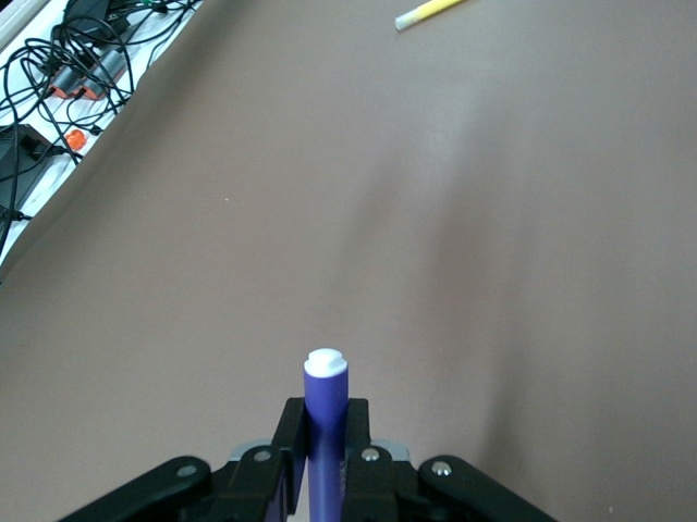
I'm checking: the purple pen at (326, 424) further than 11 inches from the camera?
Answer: No.
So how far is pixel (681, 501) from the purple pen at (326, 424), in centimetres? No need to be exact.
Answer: Somewhere around 27 centimetres.
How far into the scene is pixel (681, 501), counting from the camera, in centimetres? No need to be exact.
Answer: Somewhere near 27 centimetres.
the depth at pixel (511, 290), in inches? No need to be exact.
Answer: Depth: 14 inches.
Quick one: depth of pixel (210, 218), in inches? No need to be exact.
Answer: Roughly 20 inches from the viewpoint.
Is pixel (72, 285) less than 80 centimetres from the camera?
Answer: Yes.
